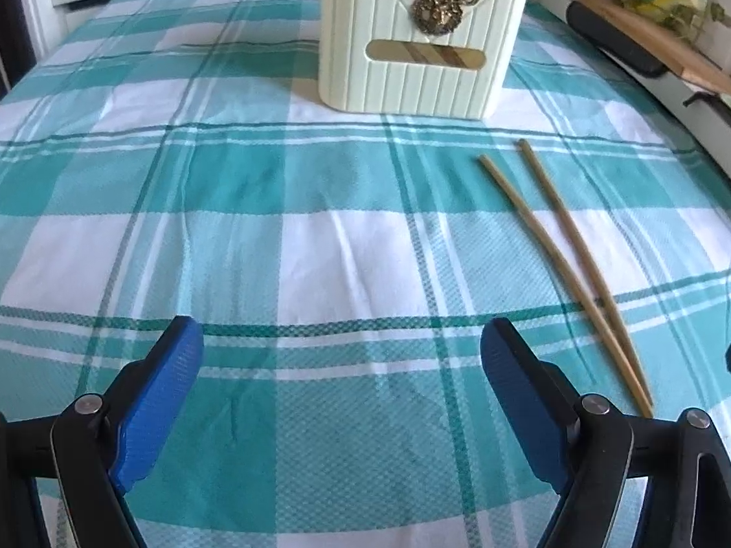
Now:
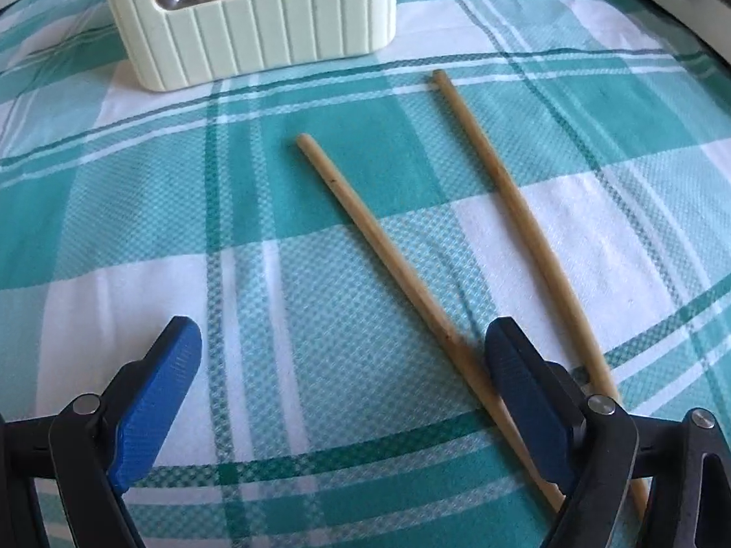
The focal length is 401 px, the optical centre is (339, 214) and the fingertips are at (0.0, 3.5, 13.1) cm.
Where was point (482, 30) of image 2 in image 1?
[546, 116]
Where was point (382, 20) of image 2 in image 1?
[492, 100]
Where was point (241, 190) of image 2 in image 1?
[420, 183]
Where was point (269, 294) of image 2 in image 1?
[445, 238]
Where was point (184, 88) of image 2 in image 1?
[360, 113]
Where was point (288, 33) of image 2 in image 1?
[438, 96]
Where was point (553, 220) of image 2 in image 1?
[584, 229]
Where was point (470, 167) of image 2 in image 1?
[541, 196]
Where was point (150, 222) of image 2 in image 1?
[365, 190]
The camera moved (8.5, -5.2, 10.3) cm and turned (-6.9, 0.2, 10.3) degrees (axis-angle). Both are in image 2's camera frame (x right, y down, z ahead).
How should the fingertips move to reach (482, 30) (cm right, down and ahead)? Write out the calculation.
In image 1: (546, 116)
Lens distortion: too large to triangulate
Estimated depth ≈ 23.1 cm
Right of the camera ≈ 9.4 cm
Down from the camera ≈ -12.1 cm
From the fingertips = (right, down, depth) - fingertips = (9.4, -12.1, 23.1) - (0.0, 3.5, 13.1) = (9.4, -15.6, 10.0) cm
Between the fingers? no
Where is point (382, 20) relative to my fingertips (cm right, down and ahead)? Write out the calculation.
In image 1: (492, 100)
Lens distortion: too large to triangulate
Estimated depth ≈ 20.3 cm
Right of the camera ≈ 2.4 cm
Down from the camera ≈ -10.8 cm
From the fingertips = (right, down, depth) - fingertips = (2.4, -10.8, 20.3) - (0.0, 3.5, 13.1) = (2.4, -14.3, 7.2) cm
Between the fingers? no
